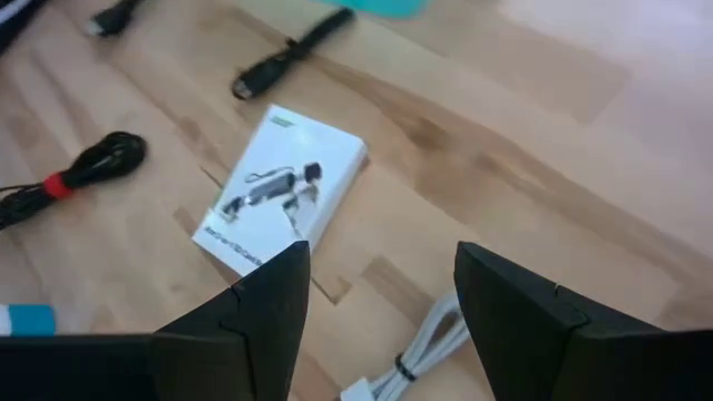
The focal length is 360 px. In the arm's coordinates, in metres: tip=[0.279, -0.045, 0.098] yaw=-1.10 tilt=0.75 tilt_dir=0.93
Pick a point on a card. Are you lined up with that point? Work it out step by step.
Card: pixel (283, 195)
Where the gripper would land if it went straight down: (449, 285)
Gap right in the image ≈ -0.105 m
Gap up in the image ≈ 0.061 m
Image right, in the arm's axes = (cos(yaw), sin(yaw)) = (cos(-1.10), sin(-1.10)) = (0.454, -0.891)
Image up, in the arm's axes = (-sin(yaw), cos(yaw)) = (0.891, 0.454)
Move = gap right × image right + gap up × image up = -0.105 × (0.454, -0.891) + 0.061 × (0.891, 0.454) = (0.007, 0.121) m
New position = tip + move = (0.279, -0.045) + (0.007, 0.121) = (0.286, 0.076) m
Distance to move = √(0.007² + 0.121²) = 0.121 m
Lined up (within 0.02 m)? 0.121 ≥ 0.02, so no
